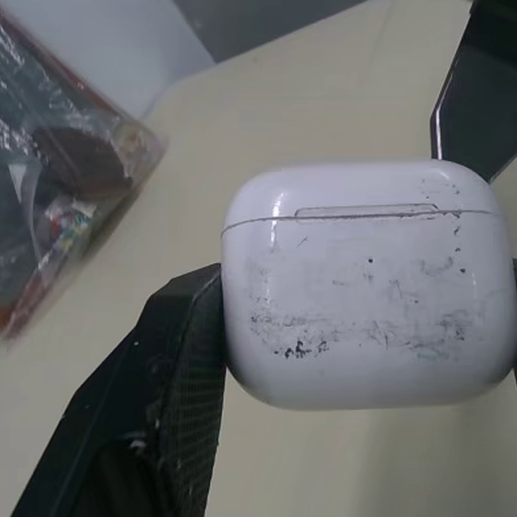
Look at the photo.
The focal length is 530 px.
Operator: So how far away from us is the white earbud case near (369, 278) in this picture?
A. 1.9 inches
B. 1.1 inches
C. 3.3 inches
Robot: C
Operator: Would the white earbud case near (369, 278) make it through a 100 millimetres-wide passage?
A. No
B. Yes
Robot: B
